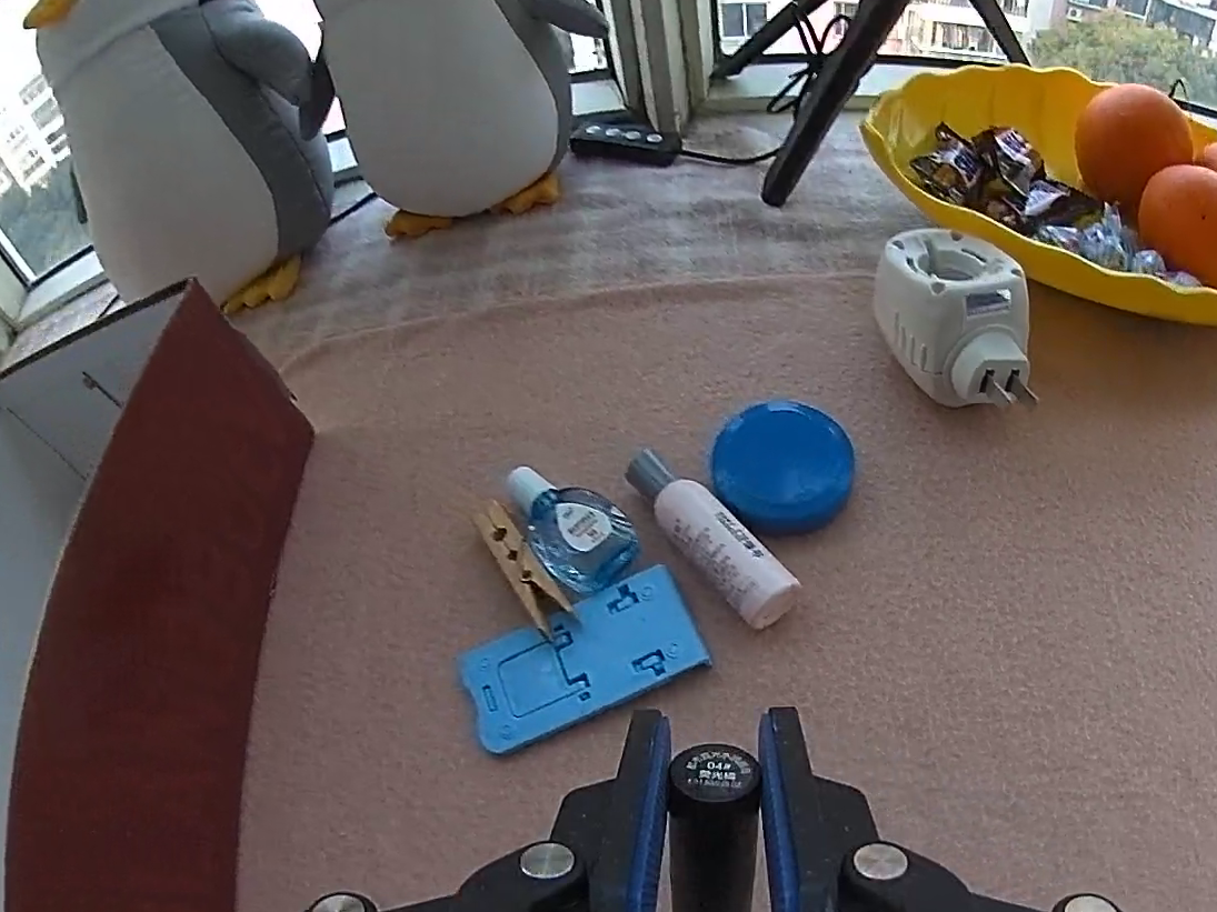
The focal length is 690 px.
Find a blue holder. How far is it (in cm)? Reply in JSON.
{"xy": [631, 635], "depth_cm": 21.4}
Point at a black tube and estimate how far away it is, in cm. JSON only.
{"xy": [711, 781], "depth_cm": 10.2}
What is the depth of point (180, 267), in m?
0.290
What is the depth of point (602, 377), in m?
0.273
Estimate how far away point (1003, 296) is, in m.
0.217
